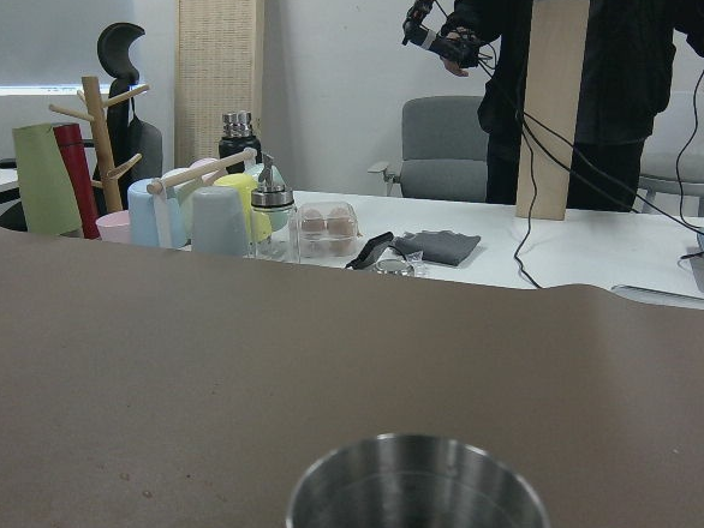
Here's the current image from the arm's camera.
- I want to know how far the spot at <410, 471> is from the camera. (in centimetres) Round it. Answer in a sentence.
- Looking through the camera, the spot at <410, 471> is about 24 centimetres away.
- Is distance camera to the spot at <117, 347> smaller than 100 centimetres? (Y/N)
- Y
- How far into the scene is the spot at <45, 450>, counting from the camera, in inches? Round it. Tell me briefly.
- The spot at <45, 450> sits 13 inches from the camera.
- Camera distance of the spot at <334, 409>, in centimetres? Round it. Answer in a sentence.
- Measured from the camera, the spot at <334, 409> is 37 centimetres away.
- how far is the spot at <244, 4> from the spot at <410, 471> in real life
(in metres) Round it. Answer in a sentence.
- In the real scene, the spot at <410, 471> and the spot at <244, 4> are separated by 2.40 metres, point to point.
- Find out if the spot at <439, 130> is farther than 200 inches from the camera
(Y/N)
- N
